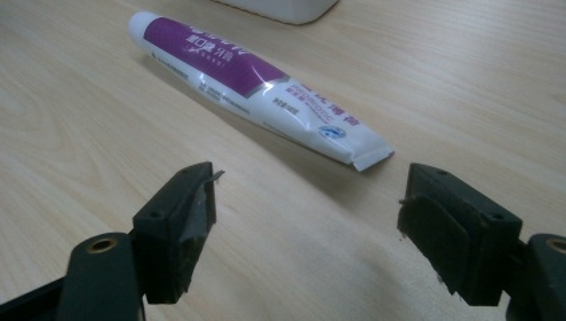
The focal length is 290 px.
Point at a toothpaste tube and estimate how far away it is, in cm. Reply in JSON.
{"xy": [224, 72], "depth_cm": 17.0}
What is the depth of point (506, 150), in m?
0.149
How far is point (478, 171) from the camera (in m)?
0.144
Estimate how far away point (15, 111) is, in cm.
20.5
